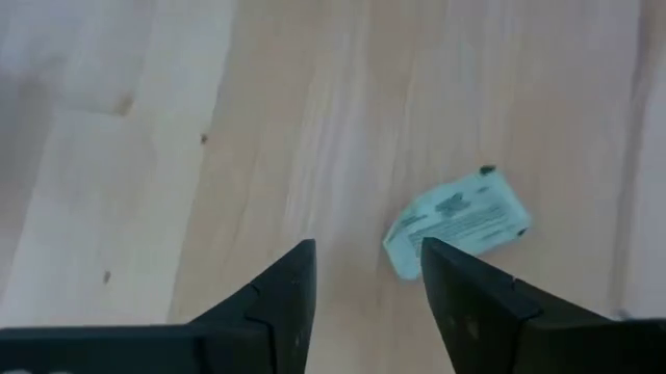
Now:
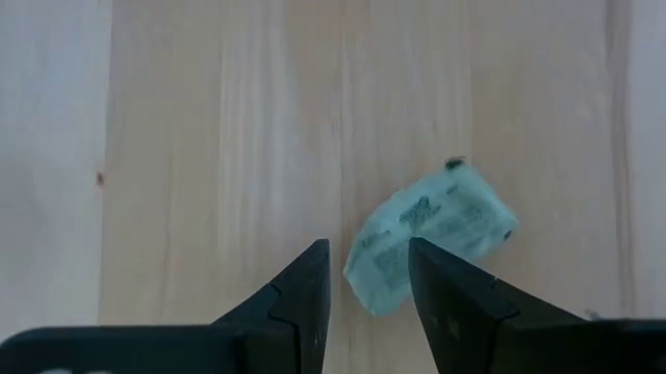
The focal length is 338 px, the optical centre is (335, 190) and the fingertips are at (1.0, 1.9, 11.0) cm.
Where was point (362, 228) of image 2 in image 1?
[404, 210]
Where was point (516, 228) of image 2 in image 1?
[530, 227]
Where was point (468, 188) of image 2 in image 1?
[495, 191]
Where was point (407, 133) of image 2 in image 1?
[452, 138]
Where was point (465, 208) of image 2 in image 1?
[490, 206]
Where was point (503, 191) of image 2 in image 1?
[523, 195]
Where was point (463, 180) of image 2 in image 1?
[492, 184]
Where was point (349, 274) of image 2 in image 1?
[388, 245]
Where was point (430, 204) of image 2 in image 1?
[462, 199]
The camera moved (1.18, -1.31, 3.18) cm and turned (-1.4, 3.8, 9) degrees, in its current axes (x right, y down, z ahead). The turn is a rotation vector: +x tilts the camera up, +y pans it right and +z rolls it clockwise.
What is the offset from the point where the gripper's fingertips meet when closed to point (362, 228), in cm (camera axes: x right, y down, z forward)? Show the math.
Same point in image 1: (404, 210)
Lens distortion: small
With the camera's turn undone = (404, 210) rotated by (1.4, -3.8, -9) degrees = (383, 192)
Parallax in y = 192 - 228 = -36 px
Pixels from centre = 192 - 190 = 2 px
Depth = (focal length * move down - pixels from centre * move ahead) / parallax = (338 * (-1.31) - 2 * 3.18) / (-36) = (-442.78 - 6.36) / (-36) = -449.14 / (-36) = 12.5 cm
Right of the camera = (x - centre x) * depth / focal length = (362 - 335) * 12.5 / 338 = 1.0 cm
Down from the camera = (y - centre y) * depth / focal length = (228 - 190) * 12.5 / 338 = 1.4 cm
From the fingertips = (right, down, depth) - fingertips = (1.0, 1.4, 12.5) - (1.0, 1.9, 11.0) = (0.0, -0.5, 1.5) cm
Between the fingers? no
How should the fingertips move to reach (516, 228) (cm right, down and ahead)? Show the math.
Same point in image 1: (530, 227)
Lens distortion: small
With the camera's turn undone = (530, 227) rotated by (1.4, -3.8, -9) degrees = (504, 189)
Parallax in y = 189 - 228 = -39 px
Pixels from centre = 189 - 190 = -1 px
Depth = (focal length * move down - pixels from centre * move ahead) / parallax = (338 * (-1.31) - (-1) * 3.18) / (-39) = (-442.78 - (-3.18)) / (-39) = -439.6 / (-39) = 11.3 cm
Right of the camera = (x - centre x) * depth / focal length = (516 - 335) * 11.3 / 338 = 6.1 cm
Down from the camera = (y - centre y) * depth / focal length = (228 - 190) * 11.3 / 338 = 1.3 cm
From the fingertips = (right, down, depth) - fingertips = (6.1, 1.3, 11.3) - (1.0, 1.9, 11.0) = (5.1, -0.6, 0.3) cm
Between the fingers? no
